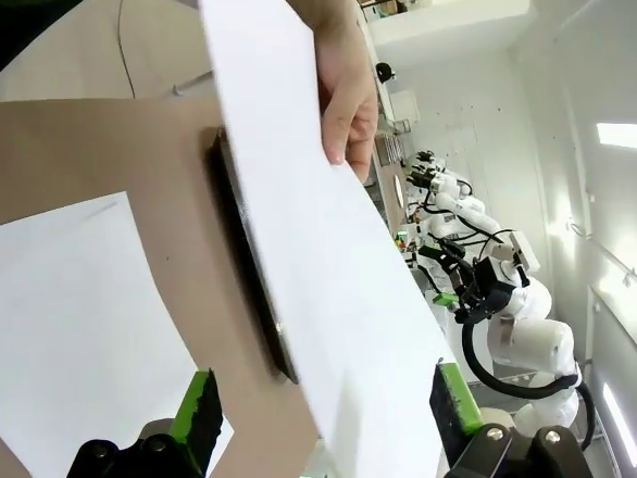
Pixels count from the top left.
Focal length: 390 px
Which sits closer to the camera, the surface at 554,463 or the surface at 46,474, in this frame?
The surface at 554,463.

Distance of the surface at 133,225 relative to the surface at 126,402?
6.6 in.

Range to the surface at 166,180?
16.2 in.

